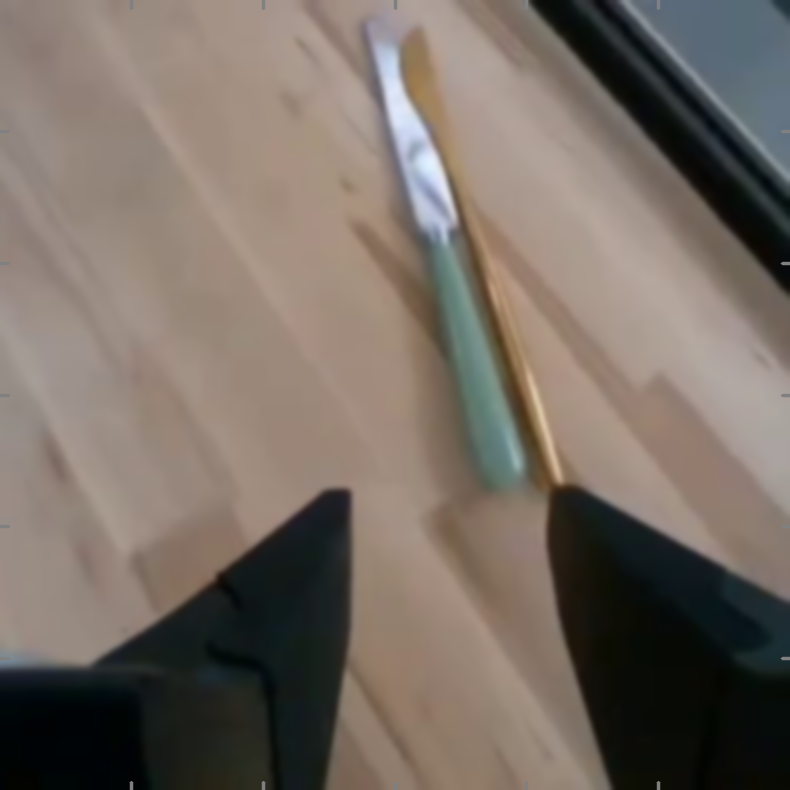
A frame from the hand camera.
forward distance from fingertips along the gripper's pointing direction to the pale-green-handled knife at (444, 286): 18.3 centimeters
